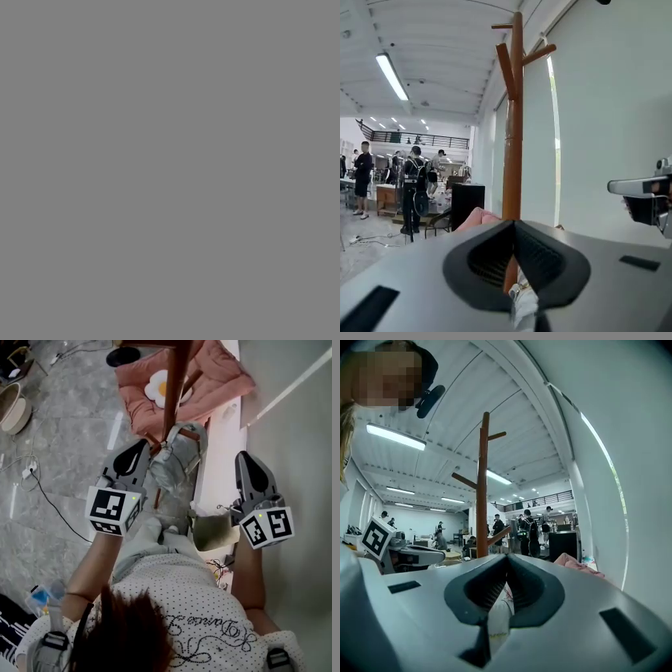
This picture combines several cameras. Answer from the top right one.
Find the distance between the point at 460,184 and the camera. Its depth is about 139cm.
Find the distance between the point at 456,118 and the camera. Its depth is about 313cm.
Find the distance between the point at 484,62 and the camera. Its depth is about 155cm.
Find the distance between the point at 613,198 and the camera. Its depth is about 40cm.
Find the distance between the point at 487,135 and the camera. Its depth is about 245cm.
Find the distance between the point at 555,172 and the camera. Its depth is about 76cm.
